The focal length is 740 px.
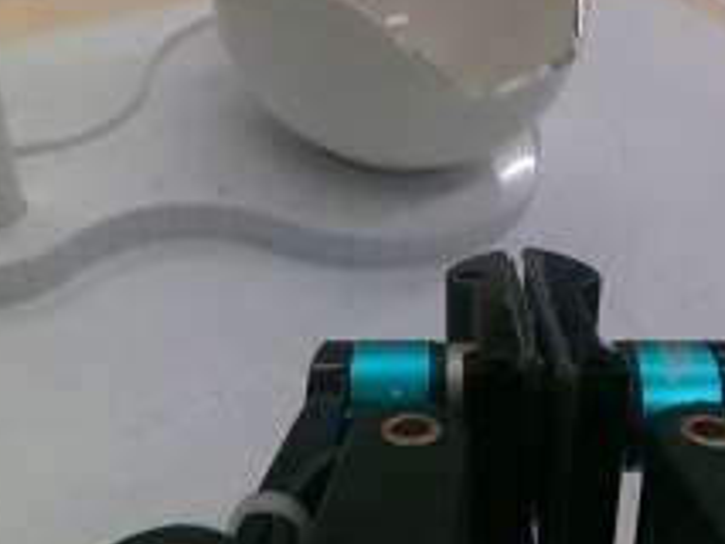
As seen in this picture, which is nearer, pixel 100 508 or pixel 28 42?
pixel 100 508

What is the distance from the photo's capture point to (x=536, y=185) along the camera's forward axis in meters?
0.328

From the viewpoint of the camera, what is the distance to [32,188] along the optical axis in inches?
10.12

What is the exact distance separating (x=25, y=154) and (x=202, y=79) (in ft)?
0.258

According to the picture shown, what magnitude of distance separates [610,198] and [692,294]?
0.061m

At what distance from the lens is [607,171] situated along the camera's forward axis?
1.130 ft

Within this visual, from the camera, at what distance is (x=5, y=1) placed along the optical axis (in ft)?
1.261

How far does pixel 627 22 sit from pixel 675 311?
0.860 ft

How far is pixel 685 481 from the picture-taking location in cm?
6.4

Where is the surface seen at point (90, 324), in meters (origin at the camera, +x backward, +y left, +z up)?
(-0.237, 0.082, -0.017)

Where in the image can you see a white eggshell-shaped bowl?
(399, 32)

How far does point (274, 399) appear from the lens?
0.227 m

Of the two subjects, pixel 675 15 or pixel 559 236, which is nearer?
pixel 559 236

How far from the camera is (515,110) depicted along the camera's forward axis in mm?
254

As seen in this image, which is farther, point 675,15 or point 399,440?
point 675,15

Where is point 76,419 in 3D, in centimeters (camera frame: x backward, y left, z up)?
(-21.4, 7.8, -4.1)

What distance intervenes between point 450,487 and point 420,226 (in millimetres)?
213

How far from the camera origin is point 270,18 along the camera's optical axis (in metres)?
0.238
